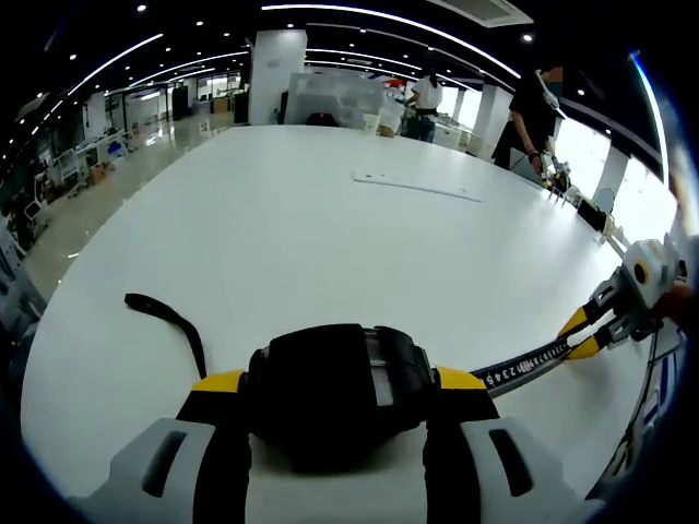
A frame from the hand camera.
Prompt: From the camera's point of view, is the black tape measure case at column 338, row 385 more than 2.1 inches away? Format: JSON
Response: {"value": true}

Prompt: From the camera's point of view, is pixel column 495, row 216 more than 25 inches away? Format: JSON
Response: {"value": false}

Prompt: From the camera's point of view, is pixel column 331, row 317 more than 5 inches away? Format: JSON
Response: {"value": true}

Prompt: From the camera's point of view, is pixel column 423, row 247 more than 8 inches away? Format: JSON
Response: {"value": true}

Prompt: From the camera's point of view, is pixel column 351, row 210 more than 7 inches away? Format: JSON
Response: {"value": true}

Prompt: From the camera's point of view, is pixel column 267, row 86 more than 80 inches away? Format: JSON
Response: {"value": true}

